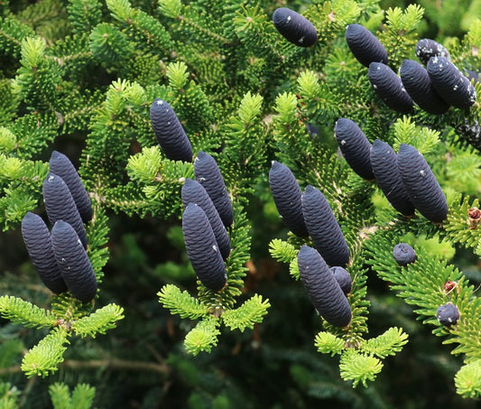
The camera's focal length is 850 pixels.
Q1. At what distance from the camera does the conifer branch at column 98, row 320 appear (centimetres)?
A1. Approximately 60.1 centimetres

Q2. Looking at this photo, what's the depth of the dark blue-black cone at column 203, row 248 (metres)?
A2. Approximately 0.589 metres

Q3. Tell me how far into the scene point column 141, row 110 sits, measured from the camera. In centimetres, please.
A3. Approximately 69.4 centimetres

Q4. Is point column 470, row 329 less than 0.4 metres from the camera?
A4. No

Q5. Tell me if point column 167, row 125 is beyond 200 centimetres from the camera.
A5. No

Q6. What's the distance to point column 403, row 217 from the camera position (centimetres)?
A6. Approximately 65.1 centimetres

